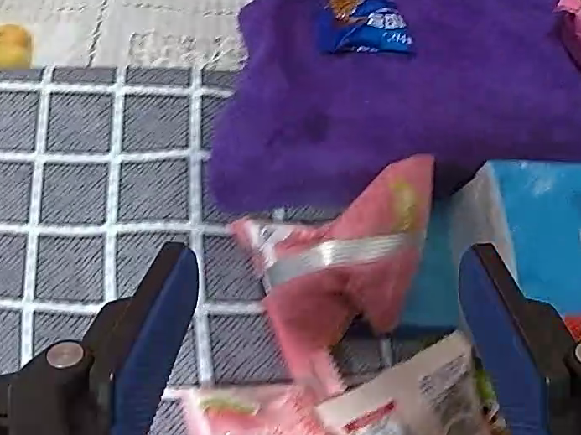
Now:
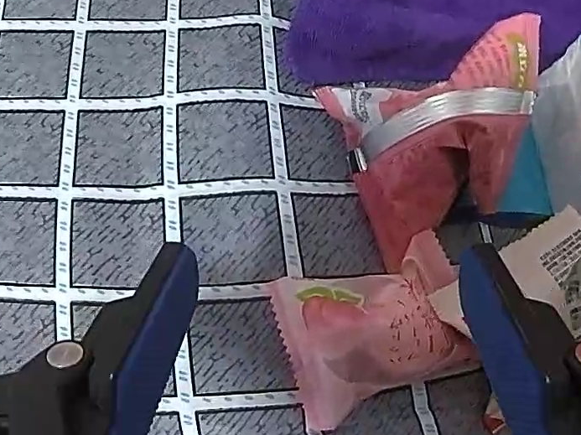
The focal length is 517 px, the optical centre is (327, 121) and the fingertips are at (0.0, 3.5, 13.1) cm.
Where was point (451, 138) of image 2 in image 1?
[332, 282]
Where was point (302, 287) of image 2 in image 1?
[205, 397]
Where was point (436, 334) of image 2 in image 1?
out of view
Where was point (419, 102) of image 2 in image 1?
[311, 246]
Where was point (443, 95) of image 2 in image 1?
[329, 242]
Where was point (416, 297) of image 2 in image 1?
[302, 409]
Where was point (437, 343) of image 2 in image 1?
out of view
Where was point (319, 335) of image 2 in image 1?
out of view
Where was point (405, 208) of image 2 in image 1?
[299, 333]
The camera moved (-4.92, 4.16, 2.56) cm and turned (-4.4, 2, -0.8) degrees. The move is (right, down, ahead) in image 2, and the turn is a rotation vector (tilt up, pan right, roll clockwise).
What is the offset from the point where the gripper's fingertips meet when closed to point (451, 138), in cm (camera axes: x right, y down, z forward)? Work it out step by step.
Match in image 1: (332, 282)
Lens distortion: small
Without the rotation = (332, 282) rotated by (4.4, -2, 0.8) degrees = (312, 239)
Shift in x = 312 − 451 = -139 px
Pixels from centre = 312 − 327 = -15 px
Depth = (focal length × move right − pixels from centre × move ahead) ÷ shift = (517 × (-4.92) − (-15) × 2.56) ÷ (-139) = (-2543.64 − (-38.4)) ÷ (-139) = -2505.24 ÷ (-139) = 18.0 cm
Right of the camera = (x − centre x) × depth ÷ focal length = (451 − 327) × 18.0 ÷ 517 = 4.3 cm
Down from the camera = (y − centre y) × depth ÷ focal length = (138 − 121) × 18.0 ÷ 517 = 0.6 cm
Offset = (right, down, depth) − fingertips = (4.3, 0.6, 18.0) − (0.0, 3.5, 13.1) = (4.3, -2.9, 4.9) cm
If I closed now, would that point be between the fingertips? no
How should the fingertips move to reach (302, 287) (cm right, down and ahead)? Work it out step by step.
Match in image 1: (205, 397)
Lens distortion: too large to triangulate
Depth ≈ 16.6 cm
Right of the camera ≈ -0.8 cm
Down from the camera ≈ 5.5 cm
Offset = (right, down, depth) − fingertips = (-0.8, 5.5, 16.6) − (0.0, 3.5, 13.1) = (-0.8, 2.0, 3.5) cm
If I closed now, would that point be between the fingertips? no
